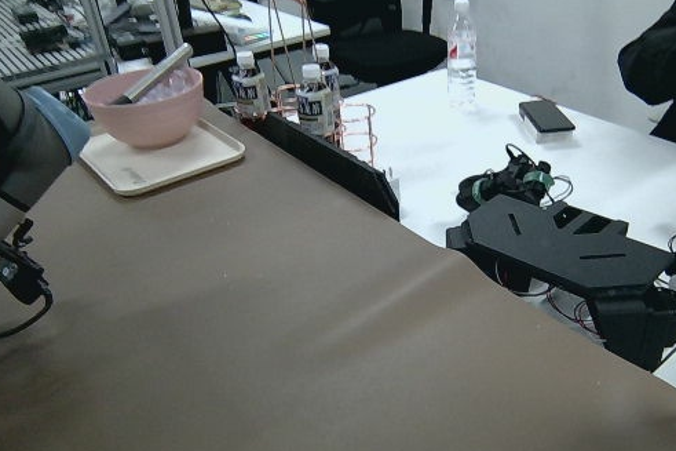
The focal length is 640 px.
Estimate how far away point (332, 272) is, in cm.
77.0
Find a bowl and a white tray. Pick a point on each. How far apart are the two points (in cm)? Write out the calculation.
Bowl: at (148, 124), depth ≈ 104.0 cm
White tray: at (132, 171), depth ≈ 103.1 cm
Gap across the image ≈ 8.1 cm
Depth gap = 104.0 - 103.1 = 0.9 cm
Total distance = sqrt(gap across the image^2 + depth gap^2) = sqrt(8.1^2 + 0.9^2) = 8.1 cm
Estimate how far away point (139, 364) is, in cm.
65.3
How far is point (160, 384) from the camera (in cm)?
62.8
